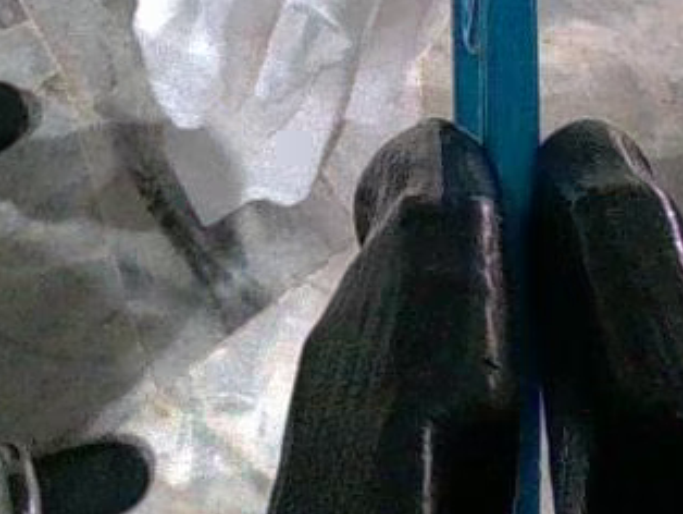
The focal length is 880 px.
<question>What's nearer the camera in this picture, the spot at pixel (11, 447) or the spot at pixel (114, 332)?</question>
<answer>spot at pixel (11, 447)</answer>
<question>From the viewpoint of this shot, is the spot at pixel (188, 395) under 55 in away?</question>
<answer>Yep</answer>
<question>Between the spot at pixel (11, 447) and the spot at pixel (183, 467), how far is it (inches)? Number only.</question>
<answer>13.2</answer>
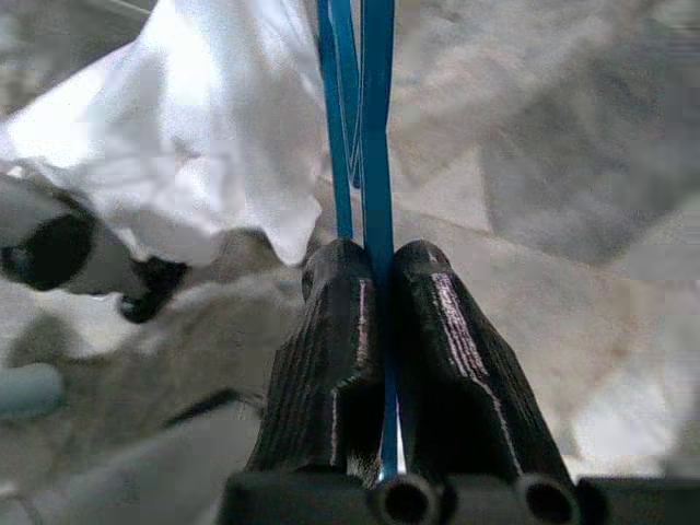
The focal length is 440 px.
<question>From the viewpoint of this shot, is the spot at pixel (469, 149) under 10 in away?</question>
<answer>Nope</answer>
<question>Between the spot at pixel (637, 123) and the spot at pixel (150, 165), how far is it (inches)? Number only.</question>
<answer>32.7</answer>
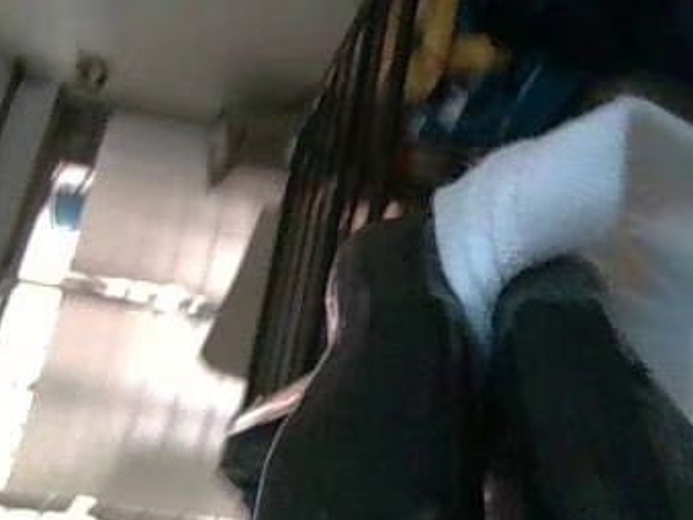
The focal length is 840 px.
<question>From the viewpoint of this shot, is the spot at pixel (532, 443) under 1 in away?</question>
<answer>Nope</answer>
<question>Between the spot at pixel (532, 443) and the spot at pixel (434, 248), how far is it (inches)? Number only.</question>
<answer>0.9</answer>
